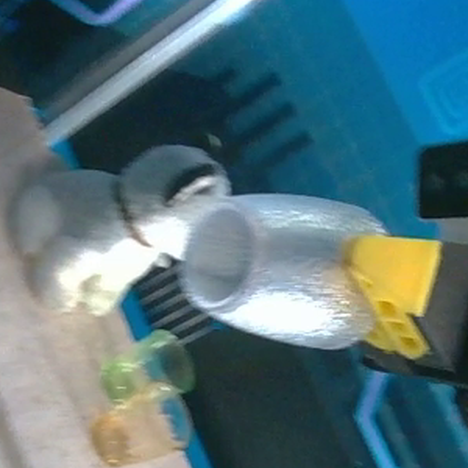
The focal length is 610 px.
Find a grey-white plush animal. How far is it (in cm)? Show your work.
Position in the image: (89, 230)
Edges: (28, 277), (194, 148)
Size in the image = sqrt((194 - 28)^2 + (277 - 148)^2) = 210 px
Actual size ≈ 21.8 cm
Distance from the camera = focal length * actual size / size in the image = 610 * 21.8 / 210 = 63.3 cm
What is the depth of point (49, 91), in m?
0.81
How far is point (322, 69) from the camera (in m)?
0.73
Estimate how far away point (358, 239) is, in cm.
26.5
